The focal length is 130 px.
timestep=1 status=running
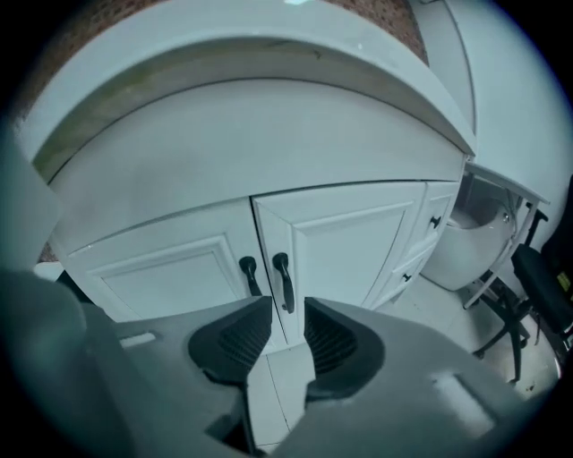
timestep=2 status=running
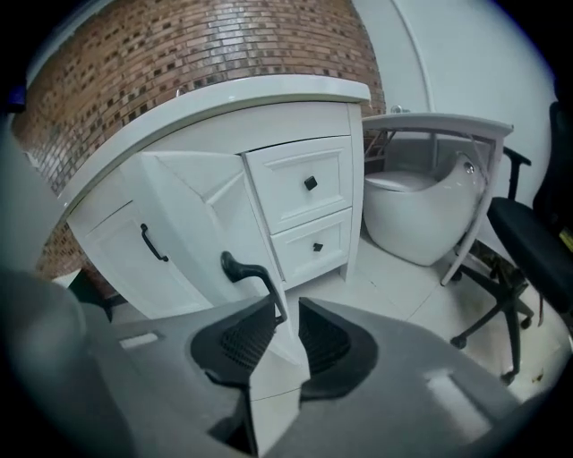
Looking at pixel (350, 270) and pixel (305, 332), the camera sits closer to pixel (305, 332).
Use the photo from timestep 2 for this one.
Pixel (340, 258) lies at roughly 55.2 centimeters from the camera.
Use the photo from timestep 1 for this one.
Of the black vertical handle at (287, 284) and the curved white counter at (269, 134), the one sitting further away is the black vertical handle.
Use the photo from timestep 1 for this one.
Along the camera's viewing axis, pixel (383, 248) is 21.9 centimeters out.
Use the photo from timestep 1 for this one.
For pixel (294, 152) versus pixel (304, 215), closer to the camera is pixel (294, 152).
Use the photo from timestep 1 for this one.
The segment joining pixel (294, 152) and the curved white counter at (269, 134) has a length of 2.4 centimeters.
